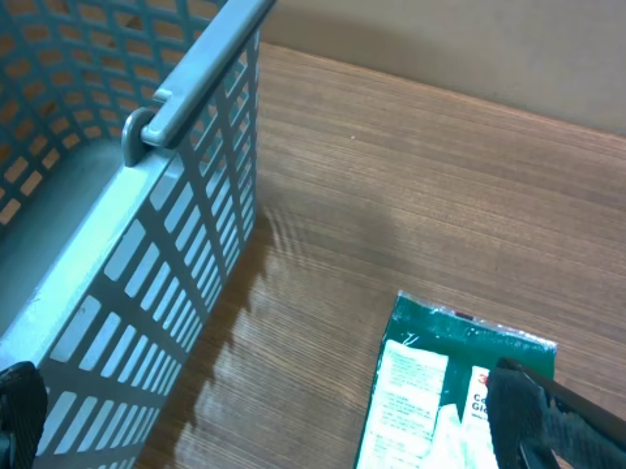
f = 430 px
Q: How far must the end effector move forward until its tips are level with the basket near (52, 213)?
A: Around 13.1 inches.
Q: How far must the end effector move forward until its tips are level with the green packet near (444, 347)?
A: Around 8.3 inches.
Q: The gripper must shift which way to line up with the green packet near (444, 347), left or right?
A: Right.
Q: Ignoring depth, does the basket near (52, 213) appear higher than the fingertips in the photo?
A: Yes.
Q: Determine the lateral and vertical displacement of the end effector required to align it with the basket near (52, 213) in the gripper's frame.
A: Left: 8.8 inches; down: 3.9 inches.
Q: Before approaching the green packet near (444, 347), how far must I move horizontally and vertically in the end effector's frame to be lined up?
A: Right: 5.9 inches; down: 6.7 inches.
